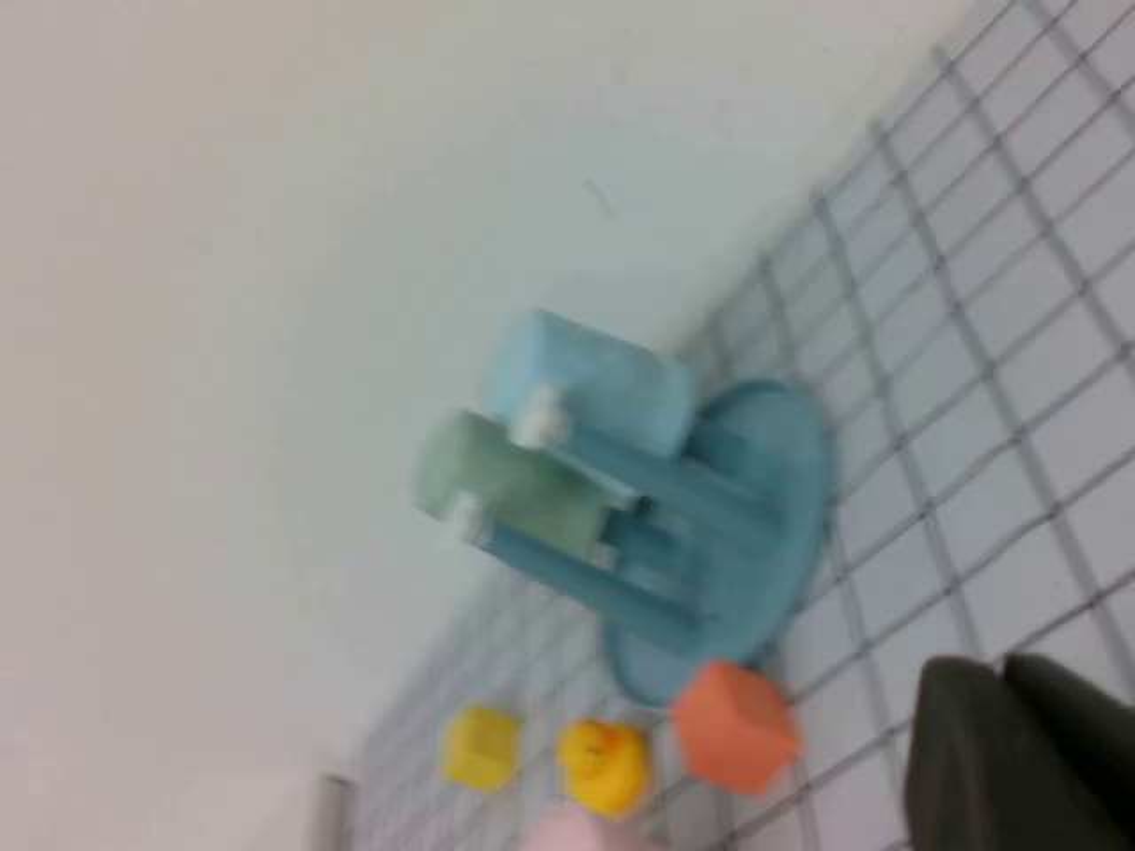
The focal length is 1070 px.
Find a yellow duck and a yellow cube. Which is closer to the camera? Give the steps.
Yellow duck: pixel (605, 757), depth ≈ 47.3 cm
Yellow cube: pixel (483, 745), depth ≈ 59.7 cm
Comparison: 47.3 < 59.7
Closer: yellow duck
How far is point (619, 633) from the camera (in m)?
0.539
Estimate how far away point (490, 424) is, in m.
0.493
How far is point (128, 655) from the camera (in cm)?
81.2
